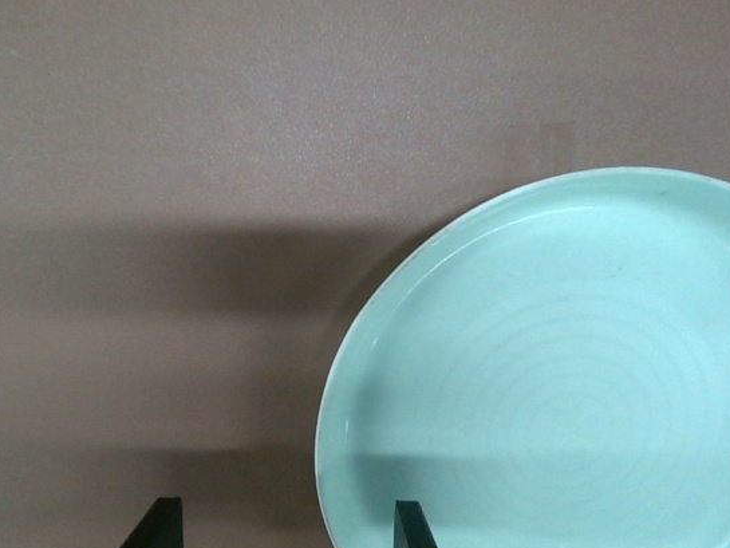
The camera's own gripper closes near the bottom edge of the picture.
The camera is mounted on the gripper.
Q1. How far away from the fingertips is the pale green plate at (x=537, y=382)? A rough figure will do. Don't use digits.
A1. Ten centimetres.

